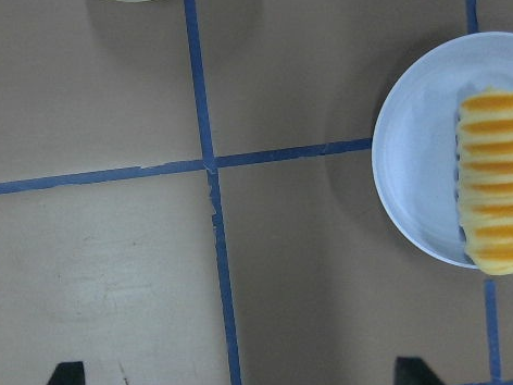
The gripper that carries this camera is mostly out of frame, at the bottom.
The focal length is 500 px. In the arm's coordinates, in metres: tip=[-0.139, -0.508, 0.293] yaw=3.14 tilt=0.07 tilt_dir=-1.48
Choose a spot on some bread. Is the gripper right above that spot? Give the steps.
Bread: at (499, 193)
Going straight down, the gripper lands at: (216, 237)
Error right in the picture ≈ 0.225 m
Error up in the picture ≈ 0.039 m
Picture right, in the arm's axes = (cos(yaw), sin(yaw)) = (cos(3.14), sin(3.14)) = (-1.000, 0.002)
Picture up, in the arm's axes = (-sin(yaw), cos(yaw)) = (-0.002, -1.000)
Move = error right · picture right + error up · picture up = 0.225 · (-1.000, 0.002) + 0.039 · (-0.002, -1.000) = (-0.225, -0.039) m
Target = tip + move = (-0.139, -0.508) + (-0.225, -0.039) = (-0.364, -0.547) m
Distance to move = √((-0.225)² + (-0.039)²) = 0.228 m
Lined up (within 0.02 m)? 0.228 ≥ 0.02, so no
